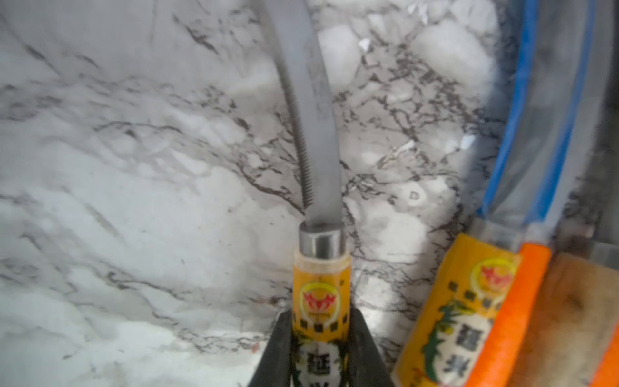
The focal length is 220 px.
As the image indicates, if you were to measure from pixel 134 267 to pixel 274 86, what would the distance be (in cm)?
8.7

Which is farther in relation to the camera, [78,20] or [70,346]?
[70,346]

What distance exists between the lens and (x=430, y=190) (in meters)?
0.086

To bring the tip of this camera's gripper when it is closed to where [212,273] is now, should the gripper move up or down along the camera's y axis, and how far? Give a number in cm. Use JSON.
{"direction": "up", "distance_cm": 2.1}

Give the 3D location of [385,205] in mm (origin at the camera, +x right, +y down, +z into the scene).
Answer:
(29, 3, 87)

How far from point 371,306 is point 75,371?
0.440 ft

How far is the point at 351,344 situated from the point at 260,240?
0.155ft

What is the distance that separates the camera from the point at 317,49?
0.068 metres

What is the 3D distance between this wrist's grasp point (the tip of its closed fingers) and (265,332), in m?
0.022

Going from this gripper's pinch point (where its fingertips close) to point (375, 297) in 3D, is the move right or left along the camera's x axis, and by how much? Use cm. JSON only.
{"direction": "right", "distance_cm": 2.8}

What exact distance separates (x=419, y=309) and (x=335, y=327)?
1.95 inches

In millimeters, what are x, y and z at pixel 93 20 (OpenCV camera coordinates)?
(-70, -53, 70)

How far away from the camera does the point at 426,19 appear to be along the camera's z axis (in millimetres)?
74

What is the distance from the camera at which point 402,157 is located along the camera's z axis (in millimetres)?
83

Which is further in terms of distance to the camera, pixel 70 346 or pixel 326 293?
pixel 70 346

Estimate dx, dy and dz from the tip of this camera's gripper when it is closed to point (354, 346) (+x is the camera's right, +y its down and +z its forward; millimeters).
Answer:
(13, -6, -27)

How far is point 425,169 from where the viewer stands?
85mm

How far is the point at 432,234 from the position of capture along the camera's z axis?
90 mm

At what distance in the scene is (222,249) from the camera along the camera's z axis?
0.288 ft

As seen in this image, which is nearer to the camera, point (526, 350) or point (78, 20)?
point (78, 20)

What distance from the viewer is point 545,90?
67 mm

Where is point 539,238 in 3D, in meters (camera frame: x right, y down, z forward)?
(0.092, 0.016, 0.088)

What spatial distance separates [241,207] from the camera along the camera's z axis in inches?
3.33

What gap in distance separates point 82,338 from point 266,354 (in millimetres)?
88

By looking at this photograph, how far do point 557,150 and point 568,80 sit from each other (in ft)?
0.065
